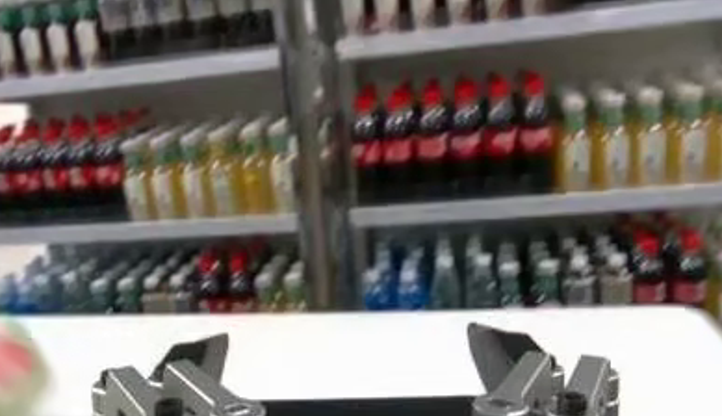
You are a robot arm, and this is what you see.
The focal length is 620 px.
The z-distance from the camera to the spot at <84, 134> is 1445 millimetres.
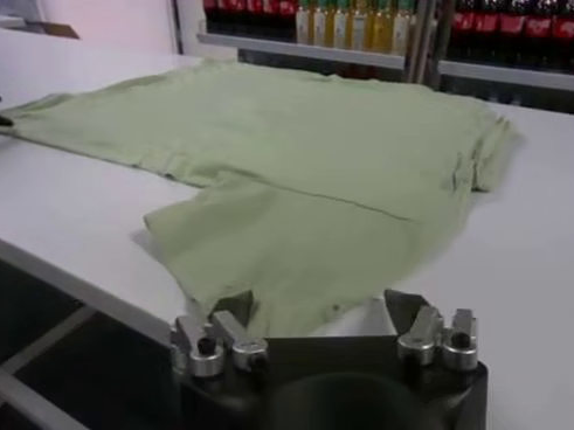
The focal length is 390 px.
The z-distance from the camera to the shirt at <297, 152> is 428 millimetres.
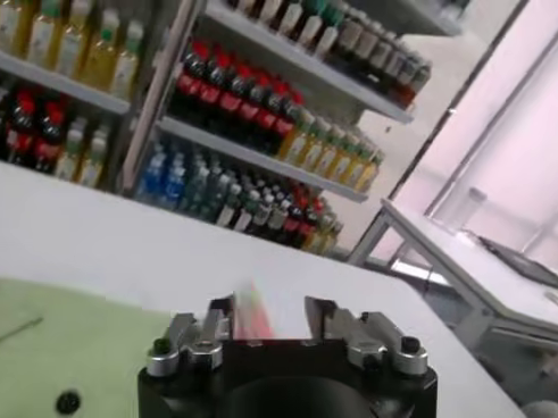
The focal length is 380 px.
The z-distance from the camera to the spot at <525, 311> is 996 millimetres.
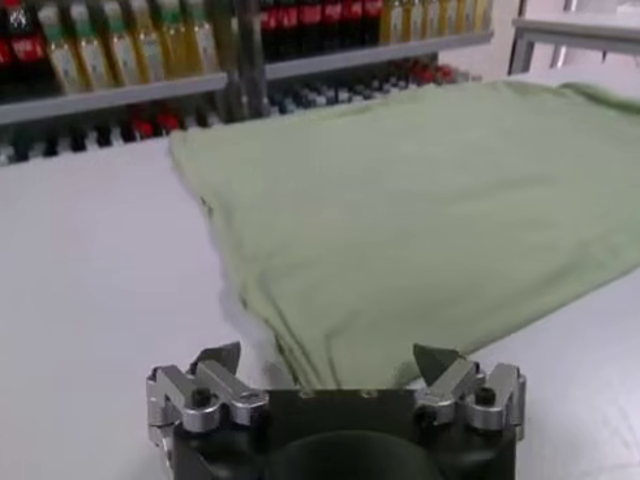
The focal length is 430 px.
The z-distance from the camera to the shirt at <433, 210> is 381 millimetres.
